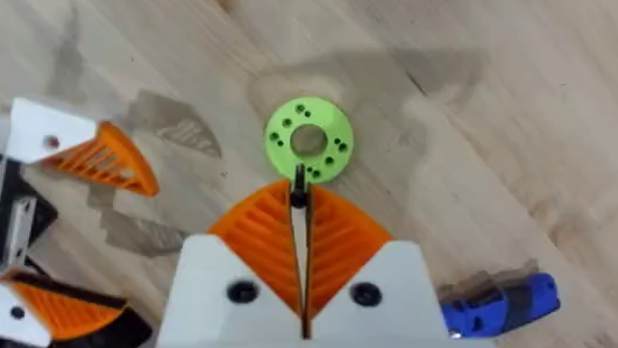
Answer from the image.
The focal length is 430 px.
Is the lime-green holed plastic disc at pixel <307, 139> nearer the camera than the point at <16, 256>, or is it the reverse?
[A] the point at <16, 256> [B] the lime-green holed plastic disc at pixel <307, 139>
Answer: [A]
If I drew a straight line from the lime-green holed plastic disc at pixel <307, 139> to the point at <101, 8>, how long would it be?
[A] 48.1 centimeters [B] 24.1 centimeters
Answer: [B]
For the point at <101, 8> and the point at <347, 321>, which is farther from the camera?
[A] the point at <347, 321> [B] the point at <101, 8>
Answer: [B]
Give the depth of the point at <204, 72> relative to the camera.
[A] 87.0 centimeters [B] 21.0 centimeters [C] 42.7 centimeters
Answer: [C]
what depth is the point at <71, 265> at
[A] 48.2 centimeters [B] 99.8 centimeters [C] 23.3 centimeters [D] 11.2 centimeters
Answer: [A]
Using depth, how far is the point at <71, 265> from the point at <16, 256>?
[A] 19.0 centimeters [B] 8.8 centimeters
Answer: [A]
